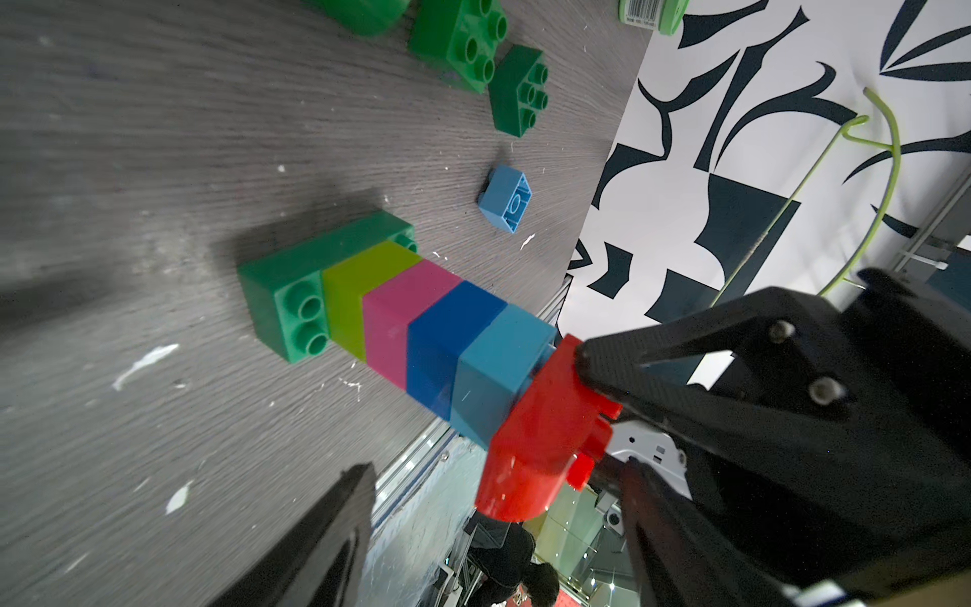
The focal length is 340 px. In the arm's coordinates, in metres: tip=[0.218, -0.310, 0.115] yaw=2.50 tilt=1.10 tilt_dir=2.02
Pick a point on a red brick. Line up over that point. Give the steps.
Red brick: at (541, 436)
Going straight down, the gripper lands at: (494, 484)
Gap right in the image ≈ 0.013 m
Gap up in the image ≈ 0.016 m
Image right, in the arm's axes = (cos(yaw), sin(yaw)) = (cos(2.50), sin(2.50)) = (-0.801, 0.598)
Image up, in the arm's axes = (-sin(yaw), cos(yaw)) = (-0.598, -0.801)
Move = gap right * image right + gap up * image up = 0.013 * (-0.801, 0.598) + 0.016 * (-0.598, -0.801) = (-0.020, -0.005) m
Goal = tip + move = (0.218, -0.310) + (-0.020, -0.005) = (0.198, -0.315) m
Distance to move = sqrt((-0.020)^2 + (-0.005)^2) = 0.021 m
Lined up already (within 0.02 m)? 0.021 >= 0.02, so no
